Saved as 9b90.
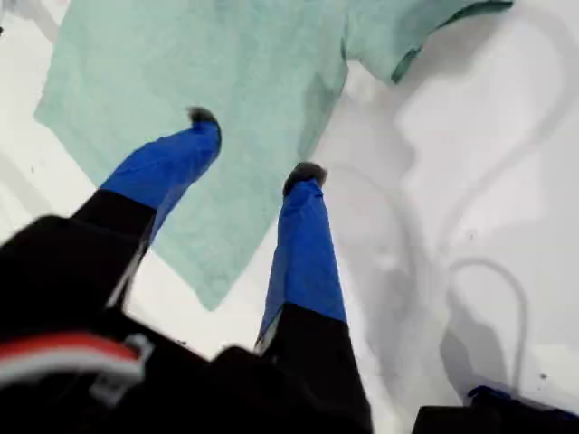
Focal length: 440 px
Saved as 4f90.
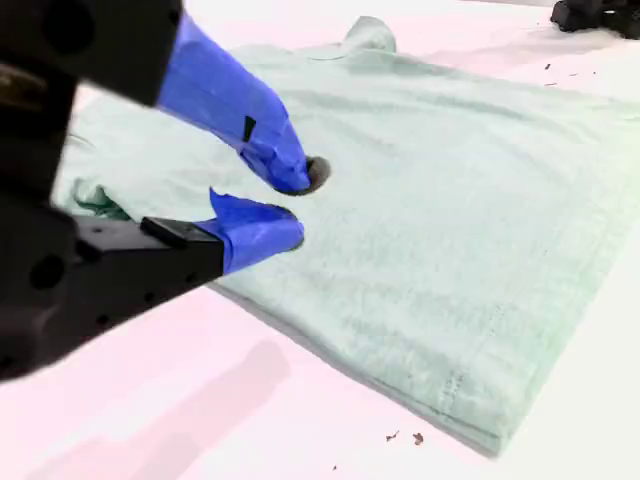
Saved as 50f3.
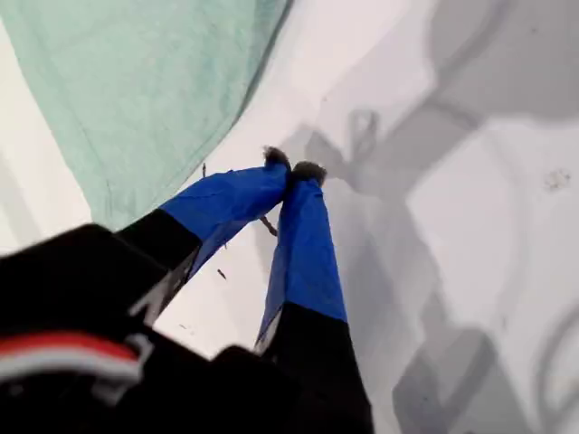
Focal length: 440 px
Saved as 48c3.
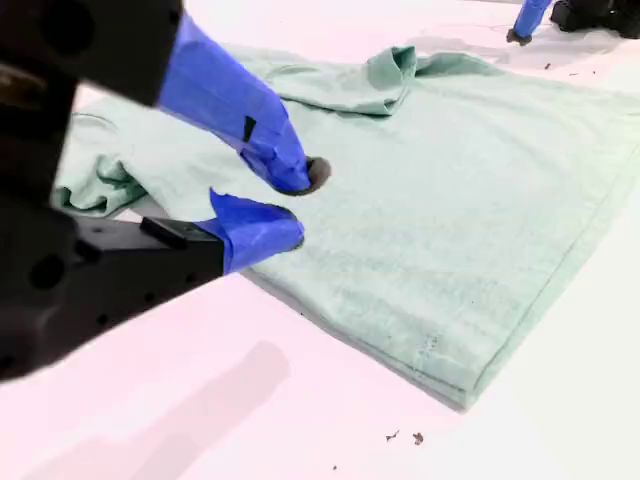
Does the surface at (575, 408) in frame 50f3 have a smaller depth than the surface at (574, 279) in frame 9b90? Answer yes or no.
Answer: yes
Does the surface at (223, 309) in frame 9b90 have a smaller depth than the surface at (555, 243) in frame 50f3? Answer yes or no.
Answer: no
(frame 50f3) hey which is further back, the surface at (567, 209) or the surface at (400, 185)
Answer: surface at (400, 185)
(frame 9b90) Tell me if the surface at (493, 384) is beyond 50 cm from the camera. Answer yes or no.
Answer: no
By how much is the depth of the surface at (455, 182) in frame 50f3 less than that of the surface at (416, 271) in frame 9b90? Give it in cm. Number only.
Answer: 14.7
